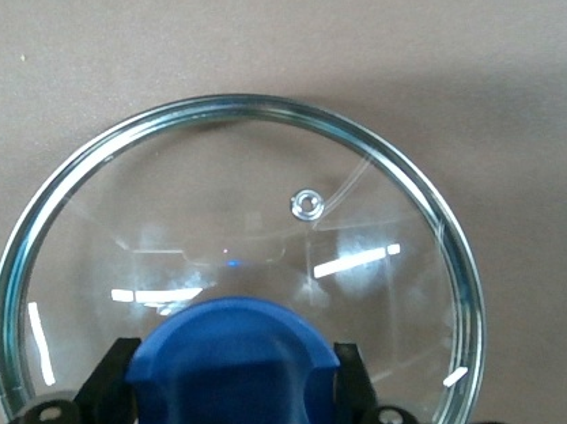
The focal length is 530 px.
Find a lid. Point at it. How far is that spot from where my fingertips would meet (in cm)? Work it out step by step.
Where the fingertips would meet: pixel (236, 387), depth ~ 16.4 cm
Lid: pixel (230, 195), depth ~ 20.7 cm
Forward = object depth - fingertip depth = 20.7 - 16.4 = 4.3 cm
Right of the fingertips ~ -0.5 cm
Down from the fingertips ~ -5.9 cm
Straight-line distance = sqrt(forward**2 + right**2 + down**2) = sqrt(4.3**2 + (-0.5)**2 + (-5.9)**2) = 7.3 cm
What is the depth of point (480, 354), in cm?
16.8
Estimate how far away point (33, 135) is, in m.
0.22
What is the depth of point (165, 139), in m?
0.20
